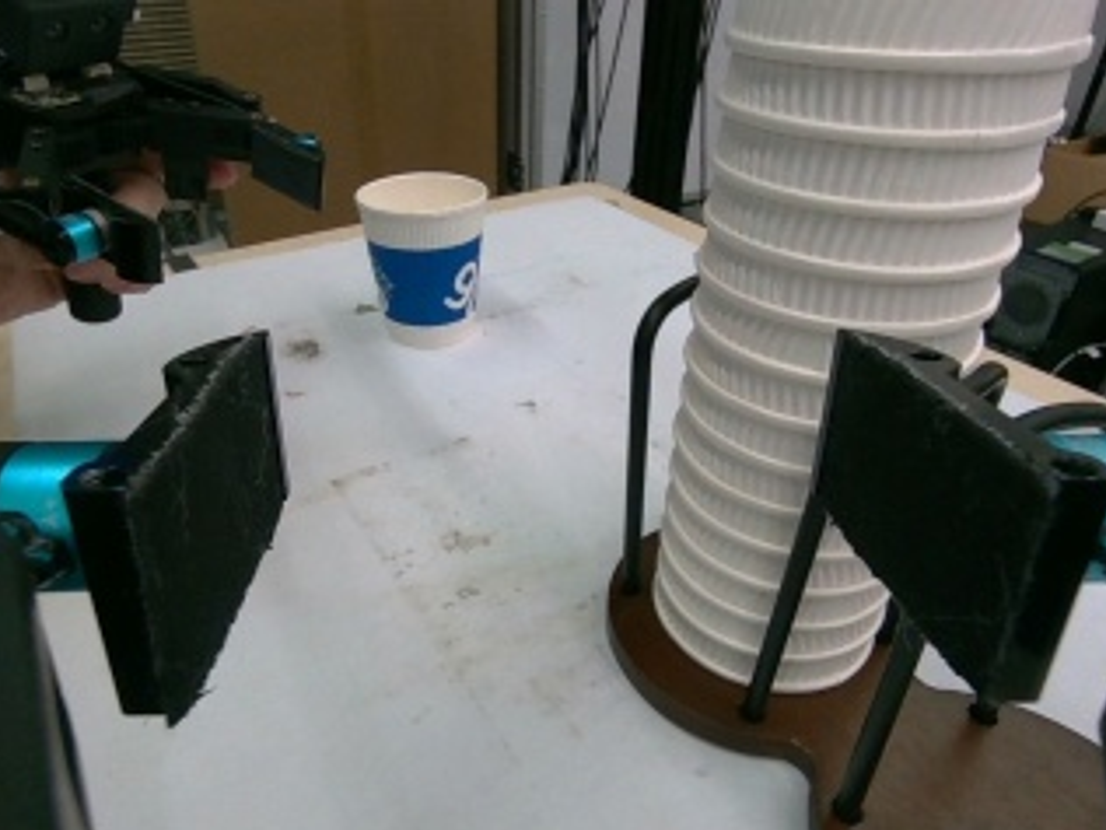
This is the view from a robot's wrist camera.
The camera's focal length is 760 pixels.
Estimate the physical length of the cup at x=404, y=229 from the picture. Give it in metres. 0.113 meters
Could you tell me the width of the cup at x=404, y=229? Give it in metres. 0.063 meters
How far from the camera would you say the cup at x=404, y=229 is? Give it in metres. 0.433 meters
